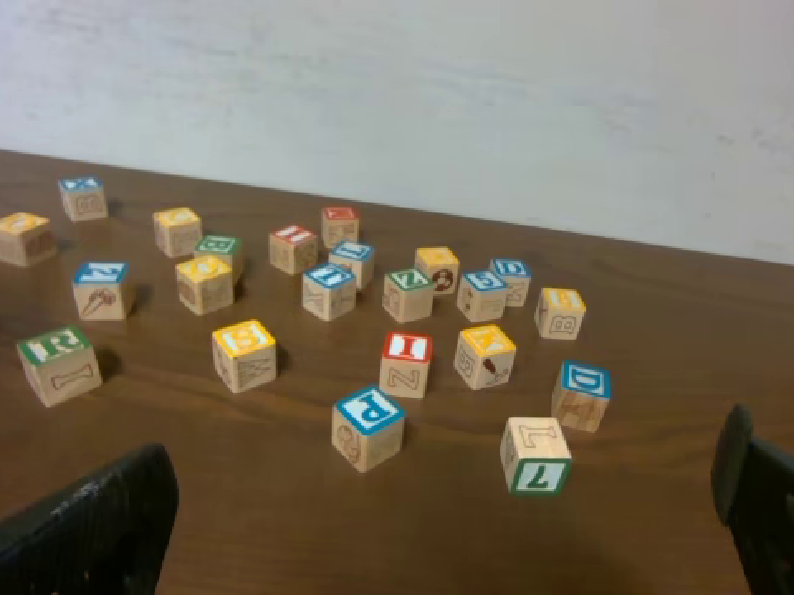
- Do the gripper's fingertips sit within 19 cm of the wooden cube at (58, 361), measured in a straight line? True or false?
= false
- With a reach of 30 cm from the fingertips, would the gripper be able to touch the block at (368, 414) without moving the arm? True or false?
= true
